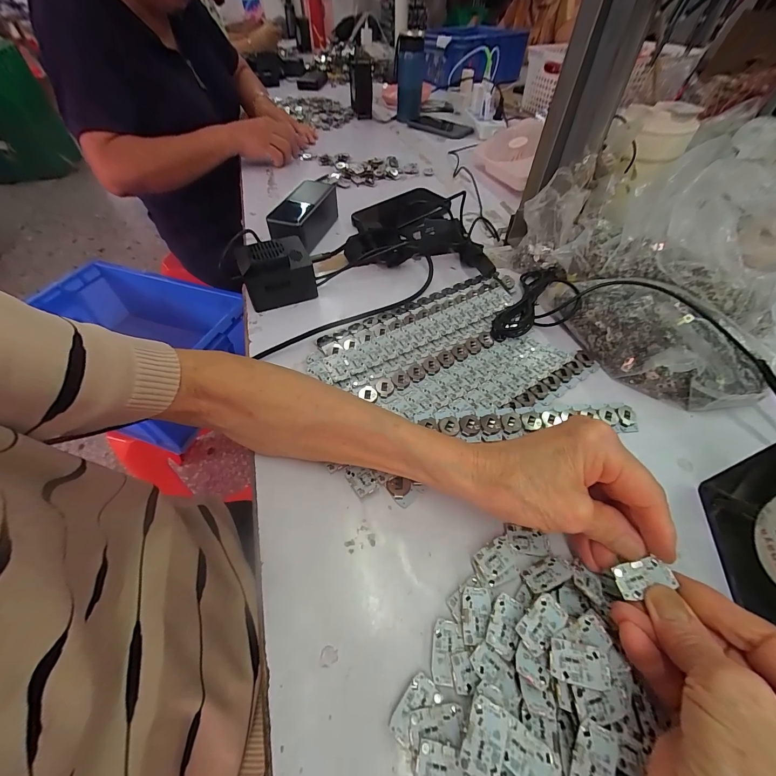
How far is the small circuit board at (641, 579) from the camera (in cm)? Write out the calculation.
Edges: (617, 588), (672, 570)
Real size: about 3.3 cm
Apparent size = sqrt((672 - 617)^2 + (588 - 570)^2) = 58 px
Focal length: about 330 px
Distance from the camera = focal length * real size / apparent size = 330 * 3.3 / 58 = 18.8 cm
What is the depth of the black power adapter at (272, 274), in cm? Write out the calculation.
Edges: (242, 281), (312, 264)
Real size: about 8.2 cm
Apparent size = sqrt((312 - 242)^2 + (281 - 264)^2) = 72 px
Distance from the camera = focal length * real size / apparent size = 330 * 8.2 / 72 = 37.6 cm
